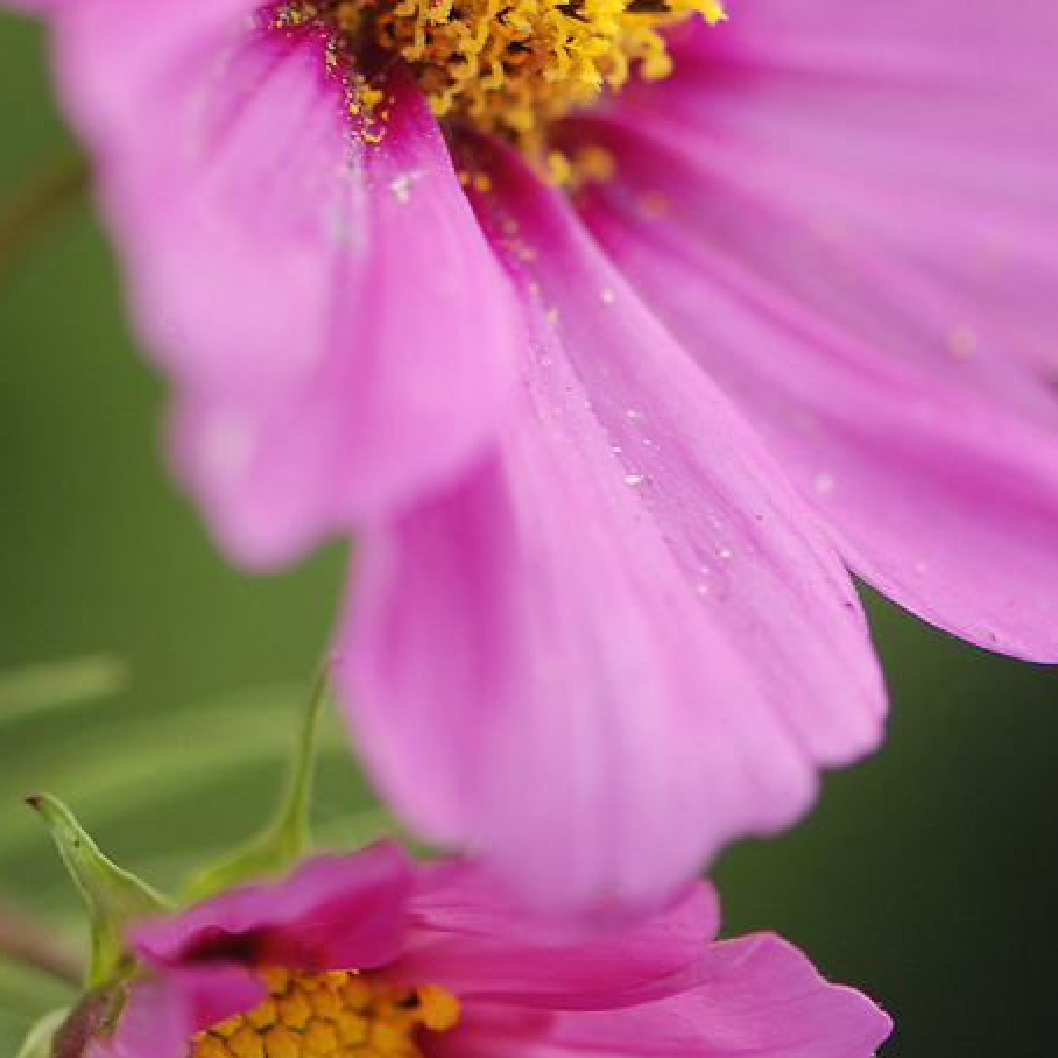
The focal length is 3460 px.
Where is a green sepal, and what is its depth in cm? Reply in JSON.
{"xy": [280, 823], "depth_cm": 12.4}
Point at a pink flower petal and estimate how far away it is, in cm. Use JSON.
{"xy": [607, 609], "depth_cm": 11.4}
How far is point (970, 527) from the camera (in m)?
0.13
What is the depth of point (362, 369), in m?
0.11
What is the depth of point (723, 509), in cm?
12.5
